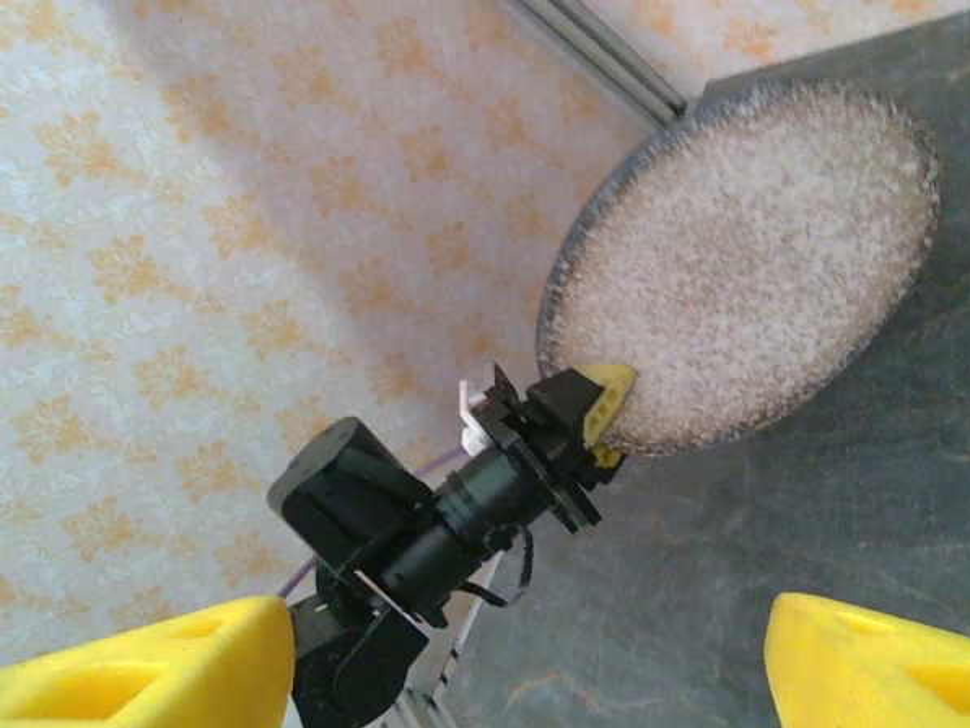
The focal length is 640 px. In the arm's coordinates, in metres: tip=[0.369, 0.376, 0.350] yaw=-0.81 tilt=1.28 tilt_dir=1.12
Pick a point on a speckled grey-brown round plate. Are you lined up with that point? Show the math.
Speckled grey-brown round plate: at (742, 253)
Where the gripper would land, going straight down: right of the image
Gap right in the image ≈ -0.045 m
Gap up in the image ≈ 0.282 m
Image right, in the arm's axes = (cos(yaw), sin(yaw)) = (cos(-0.81), sin(-0.81)) = (0.689, -0.724)
Image up, in the arm's axes = (-sin(yaw), cos(yaw)) = (0.724, 0.689)
Move = gap right · image right + gap up · image up = -0.045 · (0.689, -0.724) + 0.282 · (0.724, 0.689) = (0.173, 0.227) m
New position = tip + move = (0.369, 0.376) + (0.173, 0.227) = (0.542, 0.603) m
Distance to move = √(0.173² + 0.227²) = 0.285 m
Lined up (within 0.02 m)? 0.285 ≥ 0.02, so no
